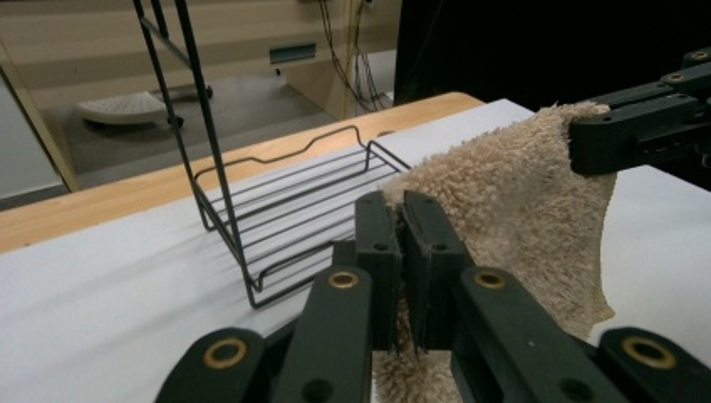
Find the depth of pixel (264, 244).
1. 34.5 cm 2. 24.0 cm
1
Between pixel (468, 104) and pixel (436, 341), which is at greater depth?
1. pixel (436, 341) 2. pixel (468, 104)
2
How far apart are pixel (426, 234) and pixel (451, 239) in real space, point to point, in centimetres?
0.6 cm
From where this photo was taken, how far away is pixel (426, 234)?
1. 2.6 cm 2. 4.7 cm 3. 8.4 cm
3
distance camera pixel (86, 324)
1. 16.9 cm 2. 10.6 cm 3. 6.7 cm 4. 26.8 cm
4
